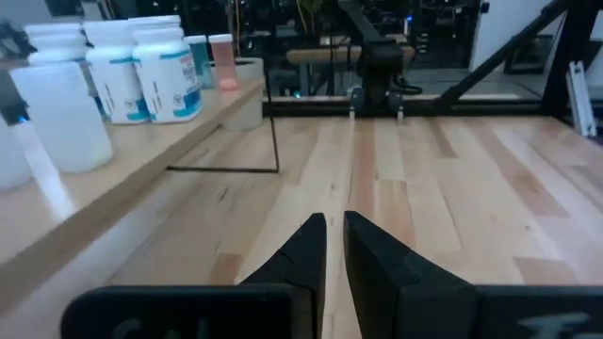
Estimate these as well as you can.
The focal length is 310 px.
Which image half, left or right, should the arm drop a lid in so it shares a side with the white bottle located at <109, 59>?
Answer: left
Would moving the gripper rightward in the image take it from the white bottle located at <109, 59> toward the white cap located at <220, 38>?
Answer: yes
